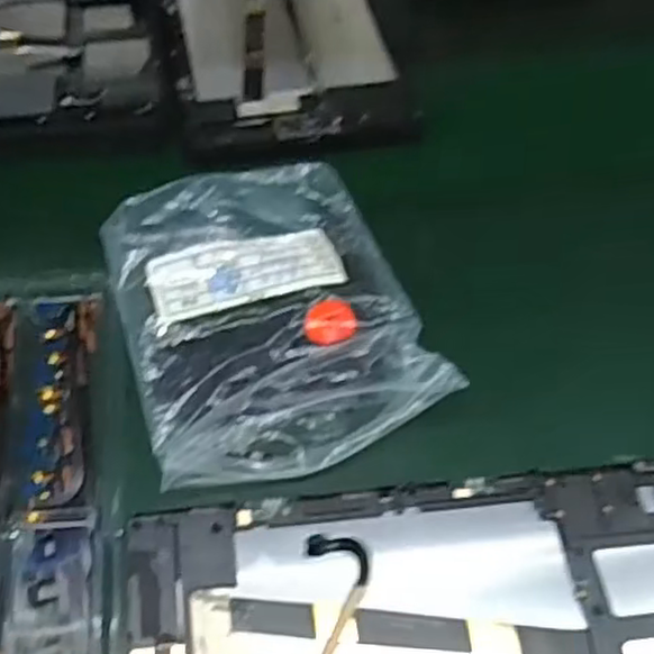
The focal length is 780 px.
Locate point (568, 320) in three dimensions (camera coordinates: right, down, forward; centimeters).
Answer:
(19.6, -0.4, 65.2)

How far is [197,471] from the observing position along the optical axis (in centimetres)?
34.8

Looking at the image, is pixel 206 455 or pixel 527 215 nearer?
pixel 206 455

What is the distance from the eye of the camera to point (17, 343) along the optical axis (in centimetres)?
38.0

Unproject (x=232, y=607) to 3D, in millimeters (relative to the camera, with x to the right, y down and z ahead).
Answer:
(-38, 112, 301)

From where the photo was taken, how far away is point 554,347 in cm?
64.8

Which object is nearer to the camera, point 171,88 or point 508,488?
point 508,488

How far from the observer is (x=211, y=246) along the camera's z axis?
40.0cm

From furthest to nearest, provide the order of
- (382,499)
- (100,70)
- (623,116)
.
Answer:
(623,116) → (100,70) → (382,499)

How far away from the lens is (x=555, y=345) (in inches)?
25.51

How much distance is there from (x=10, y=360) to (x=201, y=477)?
0.115m

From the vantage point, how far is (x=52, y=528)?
1.087ft

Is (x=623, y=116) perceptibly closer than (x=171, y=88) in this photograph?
No

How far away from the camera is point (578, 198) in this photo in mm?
661

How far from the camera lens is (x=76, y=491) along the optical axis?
1.127 feet

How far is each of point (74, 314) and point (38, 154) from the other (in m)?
0.115

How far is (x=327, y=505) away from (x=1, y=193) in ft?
0.861

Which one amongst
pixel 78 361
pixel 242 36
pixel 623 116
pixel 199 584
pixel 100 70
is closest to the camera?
pixel 199 584

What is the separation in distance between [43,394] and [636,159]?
1.613 ft

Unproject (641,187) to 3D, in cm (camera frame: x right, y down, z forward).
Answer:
(24.4, -10.8, 63.6)

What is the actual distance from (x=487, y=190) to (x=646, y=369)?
0.199 m

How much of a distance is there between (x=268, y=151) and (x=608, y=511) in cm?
27.0

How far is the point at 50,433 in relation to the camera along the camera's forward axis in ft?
1.188
